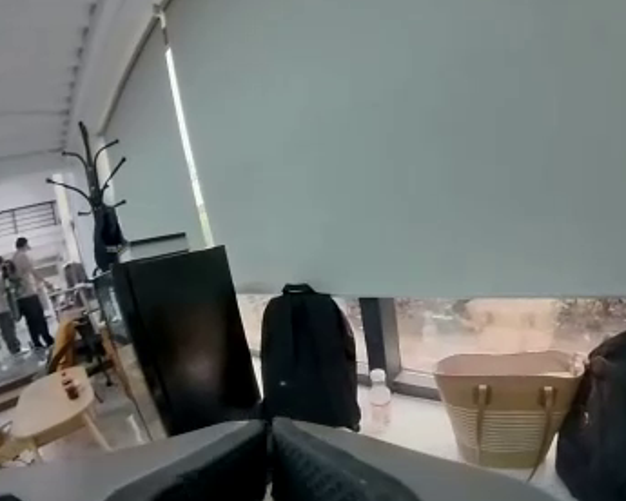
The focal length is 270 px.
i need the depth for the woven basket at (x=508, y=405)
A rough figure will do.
54 cm
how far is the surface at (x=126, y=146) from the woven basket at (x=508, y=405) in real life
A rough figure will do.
305 cm
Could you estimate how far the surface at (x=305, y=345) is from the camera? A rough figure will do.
94 cm
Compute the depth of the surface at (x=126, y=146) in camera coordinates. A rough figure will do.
216 cm
